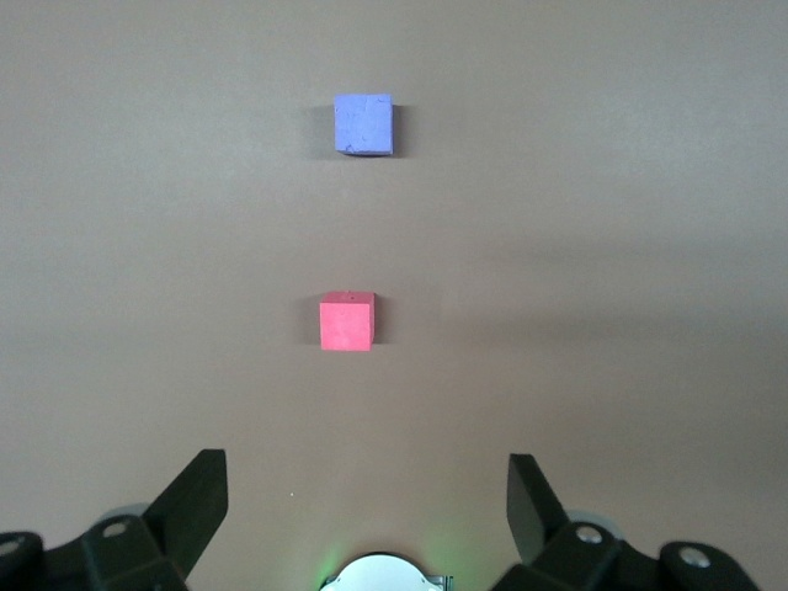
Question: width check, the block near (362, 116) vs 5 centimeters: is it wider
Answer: yep

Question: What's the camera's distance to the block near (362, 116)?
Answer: 0.517 meters

